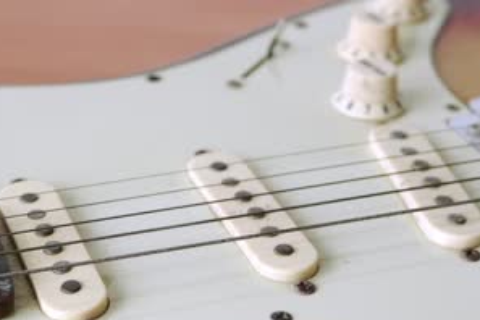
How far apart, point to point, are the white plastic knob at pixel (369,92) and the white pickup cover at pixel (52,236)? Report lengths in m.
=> 0.15 metres
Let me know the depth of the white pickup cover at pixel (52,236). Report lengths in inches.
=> 21 inches
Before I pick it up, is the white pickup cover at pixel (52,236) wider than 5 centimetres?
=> No
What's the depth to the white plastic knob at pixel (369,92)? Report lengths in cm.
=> 62 centimetres
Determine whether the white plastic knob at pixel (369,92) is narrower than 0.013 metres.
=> No
